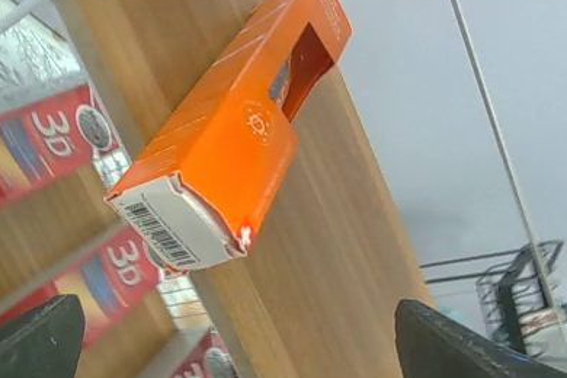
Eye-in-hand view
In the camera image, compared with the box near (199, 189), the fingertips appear lower.
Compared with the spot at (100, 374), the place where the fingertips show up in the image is higher.
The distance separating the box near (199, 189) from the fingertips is 1.4 inches.
